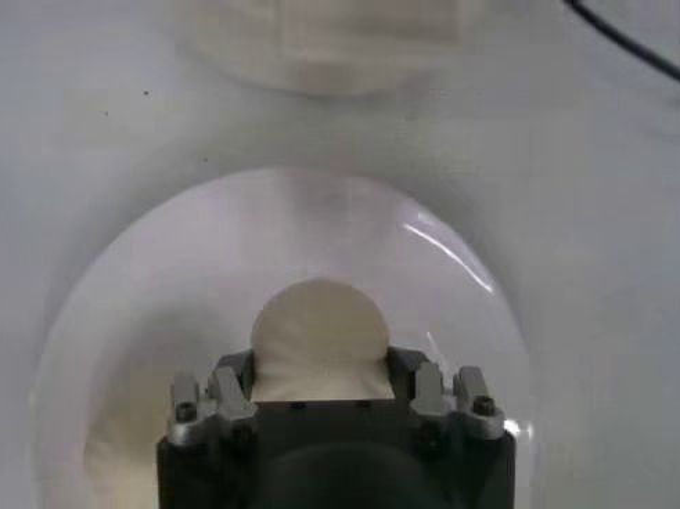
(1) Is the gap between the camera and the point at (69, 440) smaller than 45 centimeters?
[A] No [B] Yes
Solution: [B]
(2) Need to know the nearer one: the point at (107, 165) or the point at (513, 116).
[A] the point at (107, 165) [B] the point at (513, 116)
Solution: [A]
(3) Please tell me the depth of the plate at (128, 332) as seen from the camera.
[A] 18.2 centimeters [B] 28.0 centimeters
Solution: [B]
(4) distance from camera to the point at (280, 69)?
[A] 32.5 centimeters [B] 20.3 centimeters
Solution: [A]
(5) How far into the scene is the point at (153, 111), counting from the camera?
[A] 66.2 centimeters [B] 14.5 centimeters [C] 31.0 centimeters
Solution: [C]
